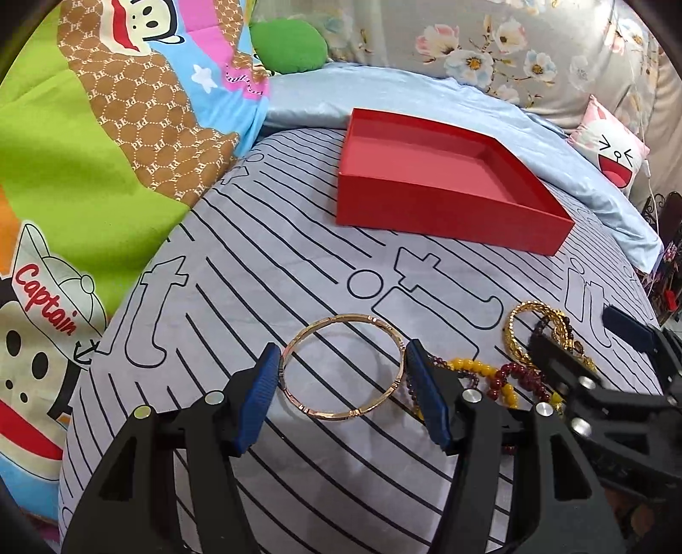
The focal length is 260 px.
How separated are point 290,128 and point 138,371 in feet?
1.35

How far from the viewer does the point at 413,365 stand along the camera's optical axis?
0.10 m

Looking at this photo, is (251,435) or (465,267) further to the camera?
(465,267)

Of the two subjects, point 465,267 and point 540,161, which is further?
point 540,161

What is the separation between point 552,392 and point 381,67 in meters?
1.20

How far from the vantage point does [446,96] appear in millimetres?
648

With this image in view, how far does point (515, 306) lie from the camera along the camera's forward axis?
0.18 metres

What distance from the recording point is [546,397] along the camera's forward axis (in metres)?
0.12

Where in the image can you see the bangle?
(343, 367)

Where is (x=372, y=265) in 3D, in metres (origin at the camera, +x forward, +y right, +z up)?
(0.195, 0.023, 0.008)

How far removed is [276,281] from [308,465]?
119 mm

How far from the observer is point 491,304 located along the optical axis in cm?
17.7

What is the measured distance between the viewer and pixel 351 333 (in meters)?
0.16

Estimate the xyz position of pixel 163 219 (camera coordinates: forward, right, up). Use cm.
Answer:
(22.3, -18.3, 5.9)

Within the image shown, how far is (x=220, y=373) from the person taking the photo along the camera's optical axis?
133 millimetres

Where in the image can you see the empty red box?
(448,221)

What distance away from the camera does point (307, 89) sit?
456mm

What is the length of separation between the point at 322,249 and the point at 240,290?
0.07m

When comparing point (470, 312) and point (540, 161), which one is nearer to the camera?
point (470, 312)
